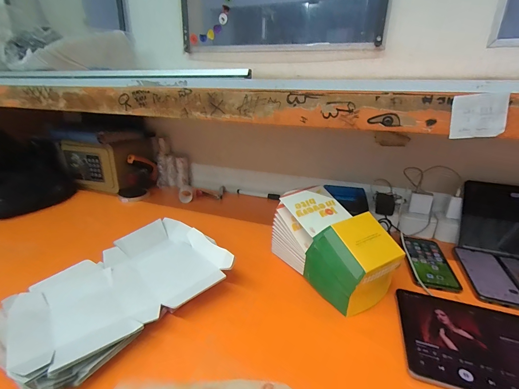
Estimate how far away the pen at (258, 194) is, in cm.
91.3
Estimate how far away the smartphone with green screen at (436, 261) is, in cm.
57.7
